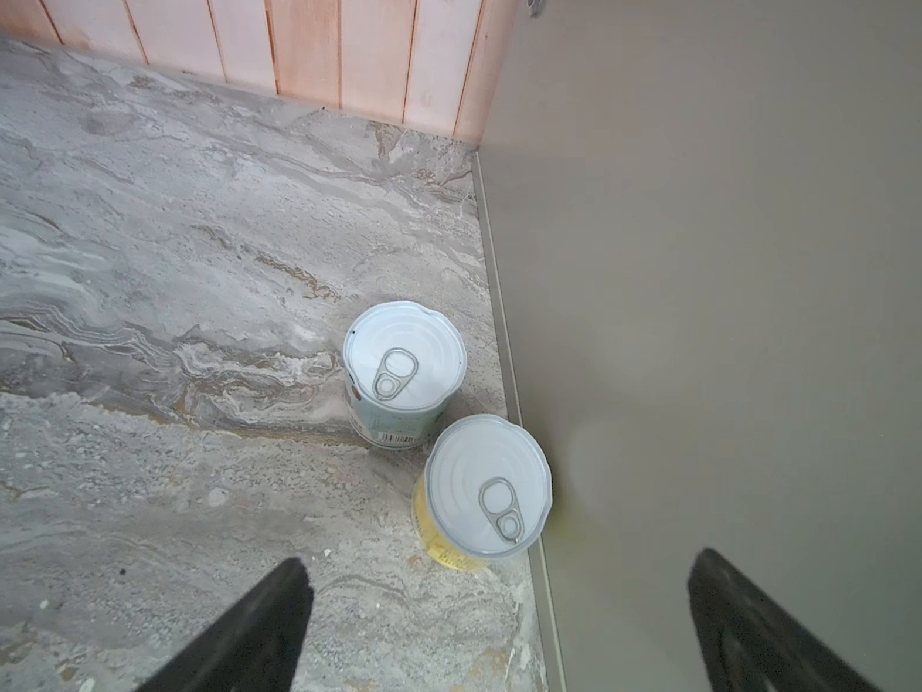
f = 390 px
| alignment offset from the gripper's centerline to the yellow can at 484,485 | left 1cm / down 7cm |
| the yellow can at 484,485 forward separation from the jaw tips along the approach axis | 11cm |
